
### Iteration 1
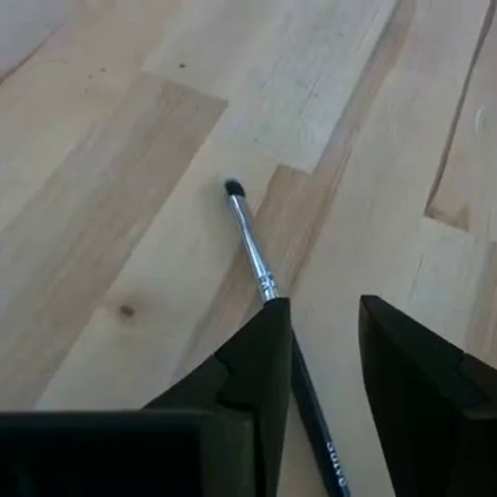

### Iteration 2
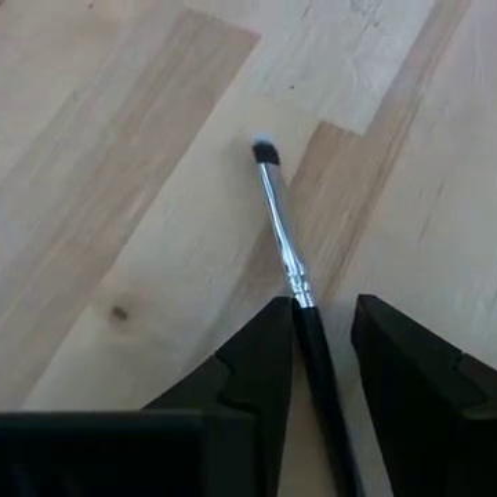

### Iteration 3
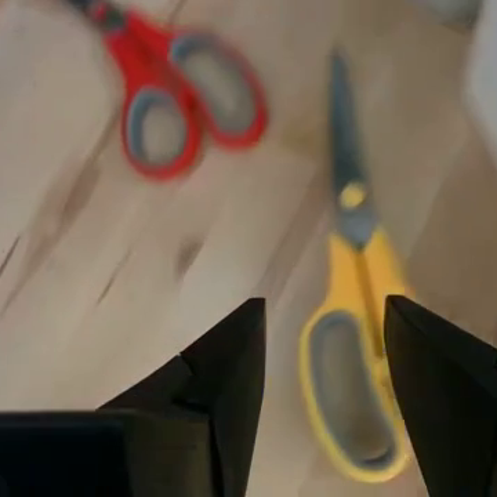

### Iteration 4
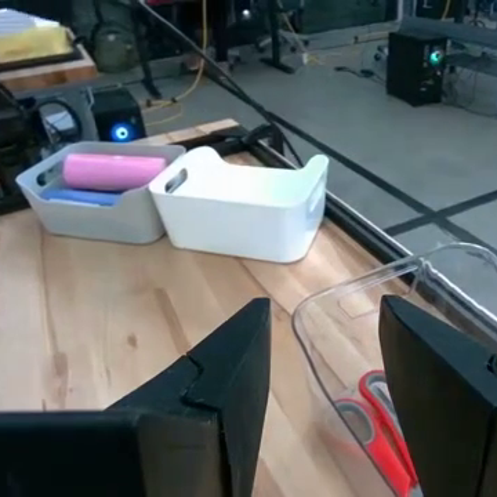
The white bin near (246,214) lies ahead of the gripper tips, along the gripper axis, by 38.0 cm.
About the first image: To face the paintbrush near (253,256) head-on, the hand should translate 2.3 cm left and 0.0 cm up.
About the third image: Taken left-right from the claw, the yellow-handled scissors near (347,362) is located 1.3 cm right.
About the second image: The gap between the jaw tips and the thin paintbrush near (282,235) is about 2.6 cm.
